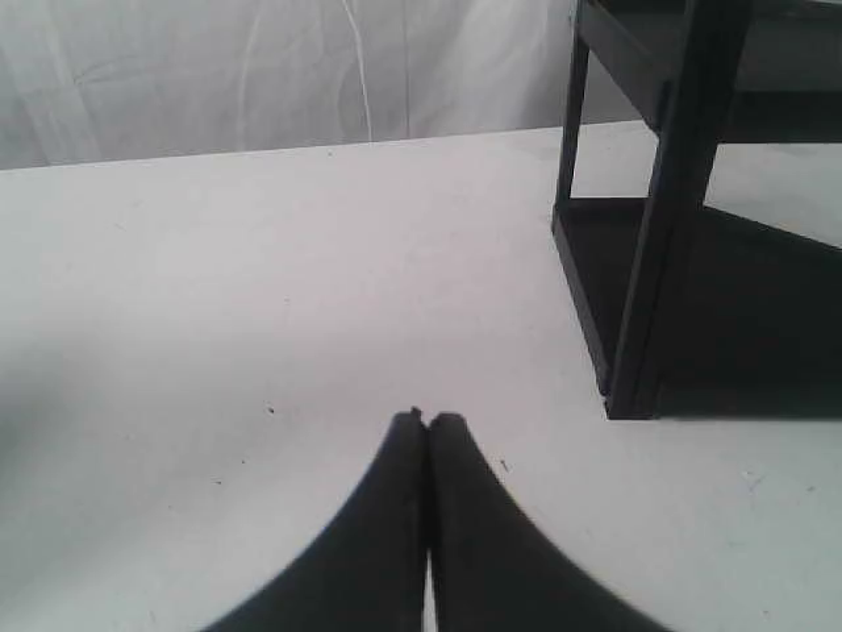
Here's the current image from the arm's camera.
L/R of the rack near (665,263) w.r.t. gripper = Right
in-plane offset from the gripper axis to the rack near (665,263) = 0.112 m right; 0.024 m down
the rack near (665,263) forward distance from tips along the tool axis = 0.184 m
